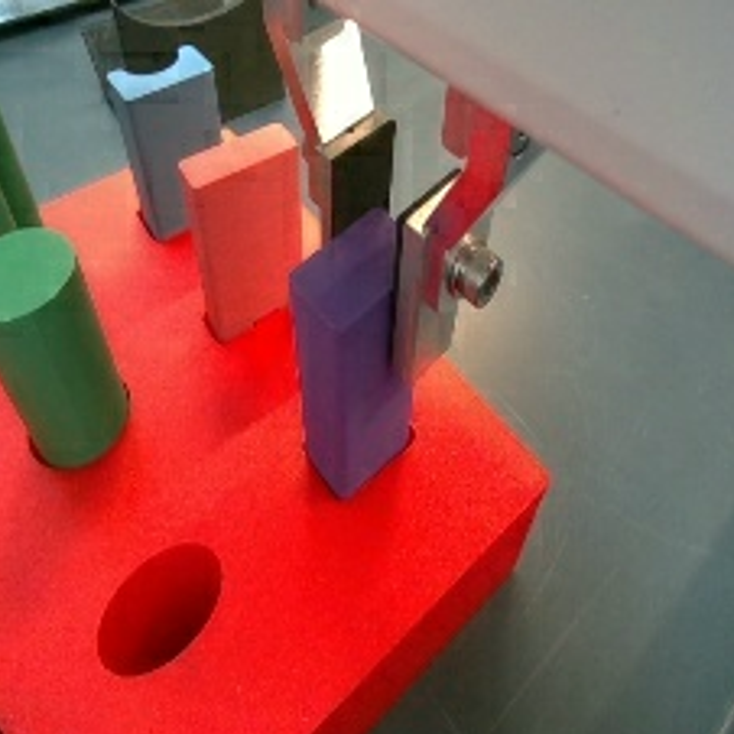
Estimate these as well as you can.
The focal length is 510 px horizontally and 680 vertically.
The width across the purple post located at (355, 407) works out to 24 mm.
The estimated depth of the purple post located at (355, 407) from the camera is 143 mm.
